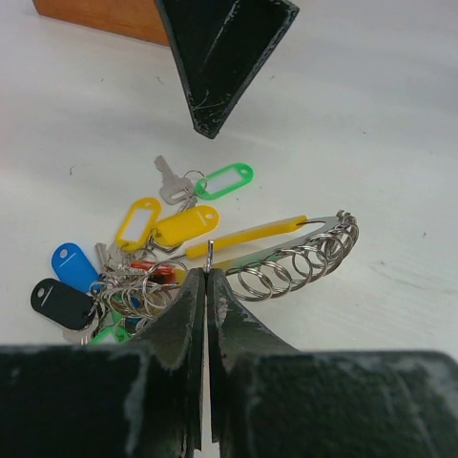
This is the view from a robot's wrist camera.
To push the yellow tag at pixel (134, 233) toward the black tag at pixel (55, 300), which side of the yellow tag at pixel (134, 233) does my hand go on, left or right, from the camera's view?
right
With the camera turned upside down around its lens axis, which side of the black tag at pixel (55, 300) would the yellow tag at pixel (134, 233) be on, left or right?
left
